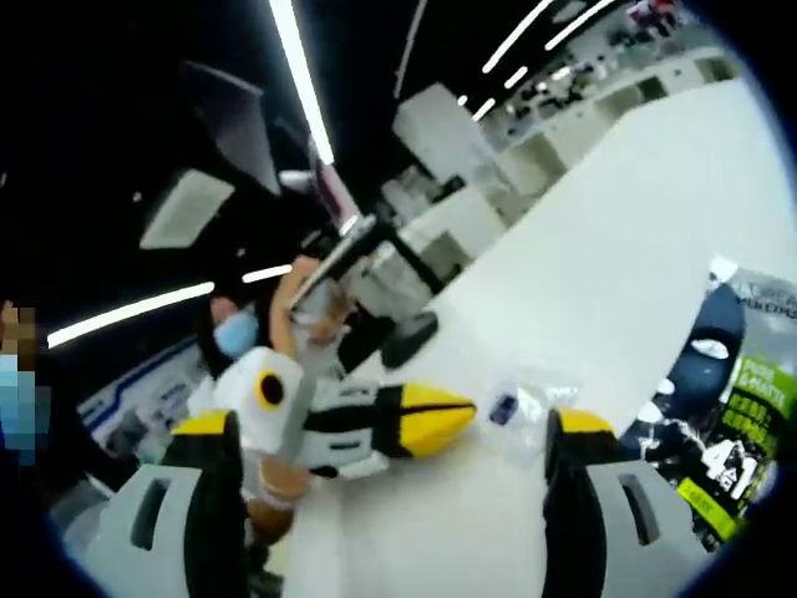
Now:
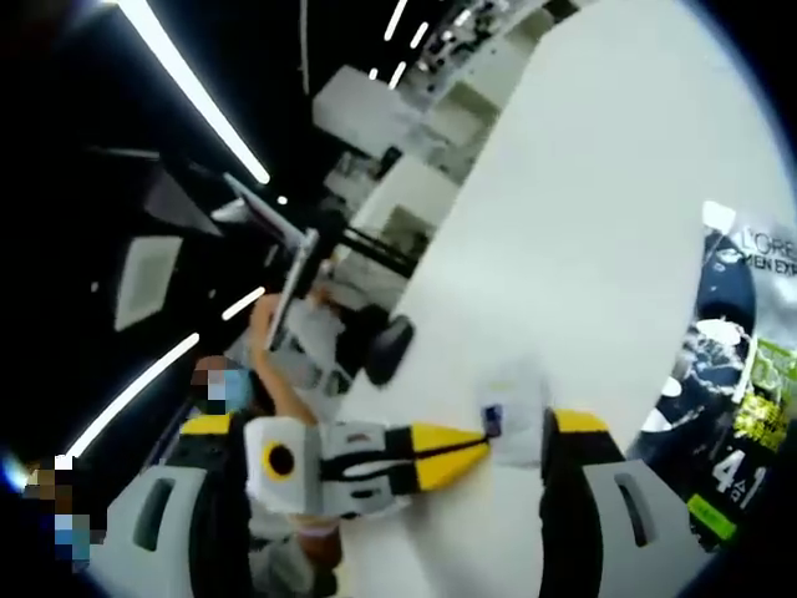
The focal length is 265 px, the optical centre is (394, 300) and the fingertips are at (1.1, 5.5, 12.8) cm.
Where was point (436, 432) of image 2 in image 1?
[427, 393]
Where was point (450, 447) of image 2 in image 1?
[436, 406]
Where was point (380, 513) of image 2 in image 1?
[354, 467]
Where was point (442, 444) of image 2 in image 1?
[430, 402]
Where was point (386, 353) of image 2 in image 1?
[405, 342]
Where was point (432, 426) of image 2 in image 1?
[426, 388]
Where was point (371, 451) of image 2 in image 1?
[360, 405]
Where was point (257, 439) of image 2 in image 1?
[256, 362]
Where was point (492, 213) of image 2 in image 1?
[537, 246]
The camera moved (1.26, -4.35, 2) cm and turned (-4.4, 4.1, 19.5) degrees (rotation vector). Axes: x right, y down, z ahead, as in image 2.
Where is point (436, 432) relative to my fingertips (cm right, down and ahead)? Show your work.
Match in image 1: (427, 393)
Lens distortion: too large to triangulate
Depth ≈ 16.1 cm
Right of the camera ≈ 2.8 cm
Down from the camera ≈ 8.9 cm
From the fingertips = (right, down, depth) - fingertips = (2.8, 8.9, 16.1) - (1.1, 5.5, 12.8) = (1.7, 3.4, 3.3) cm
Between the fingers? no
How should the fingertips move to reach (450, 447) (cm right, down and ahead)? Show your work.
Match in image 1: (436, 406)
Lens distortion: too large to triangulate
Depth ≈ 15.0 cm
Right of the camera ≈ 3.6 cm
Down from the camera ≈ 9.5 cm
From the fingertips = (right, down, depth) - fingertips = (3.6, 9.5, 15.0) - (1.1, 5.5, 12.8) = (2.5, 4.0, 2.2) cm
Between the fingers? no
